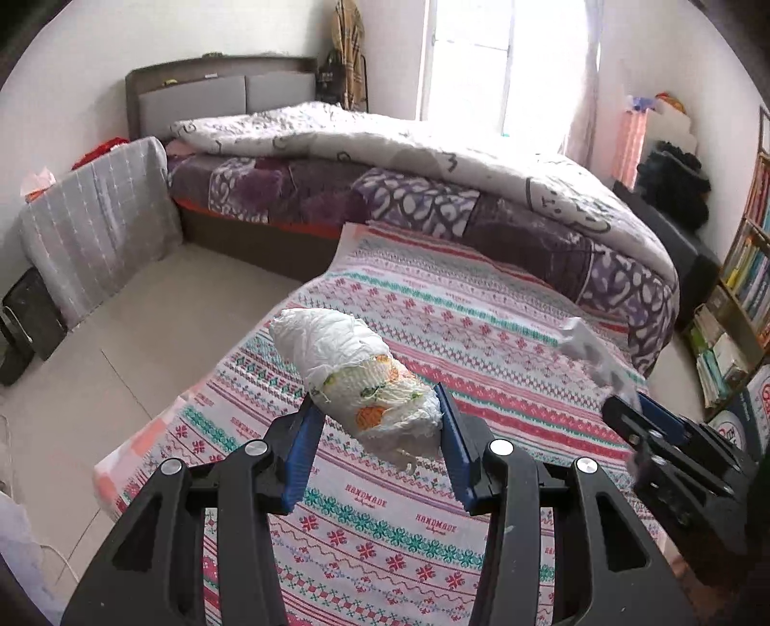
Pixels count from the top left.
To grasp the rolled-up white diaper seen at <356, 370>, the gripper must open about 0.033 meters.
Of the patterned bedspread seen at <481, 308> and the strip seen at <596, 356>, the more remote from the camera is the patterned bedspread.
